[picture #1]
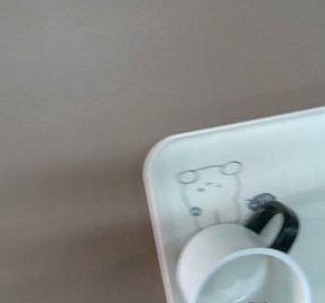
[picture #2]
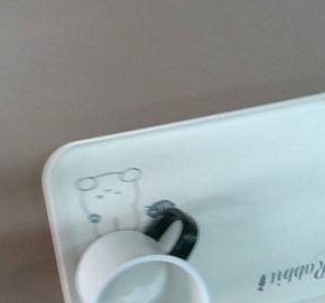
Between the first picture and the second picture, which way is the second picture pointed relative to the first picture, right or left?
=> right
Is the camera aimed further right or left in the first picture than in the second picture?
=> left
